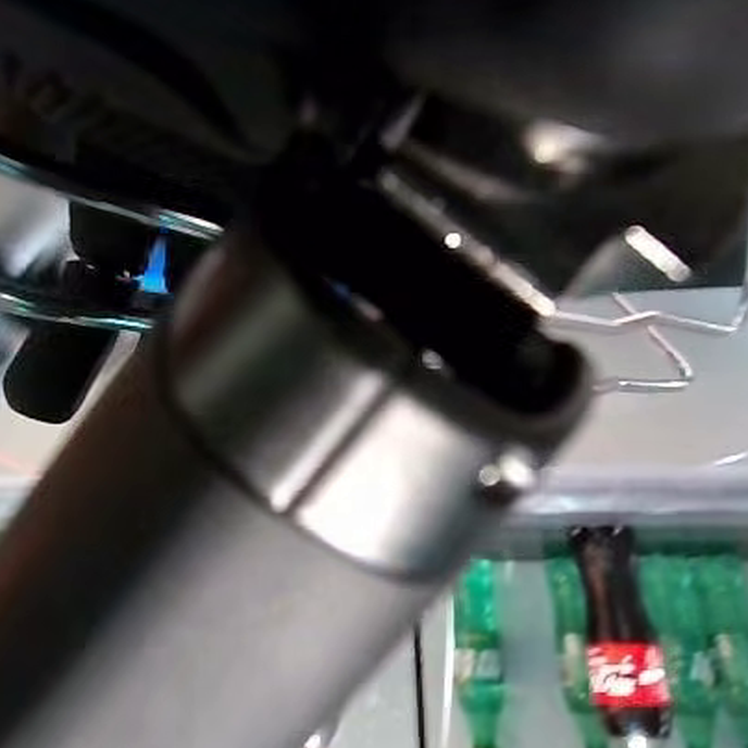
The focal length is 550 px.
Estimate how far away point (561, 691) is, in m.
0.667
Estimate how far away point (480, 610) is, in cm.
68.0
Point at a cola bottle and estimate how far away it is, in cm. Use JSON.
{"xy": [624, 658], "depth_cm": 46.5}
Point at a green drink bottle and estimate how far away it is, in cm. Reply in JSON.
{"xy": [743, 667], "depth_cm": 60.7}
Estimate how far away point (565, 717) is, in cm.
65.7
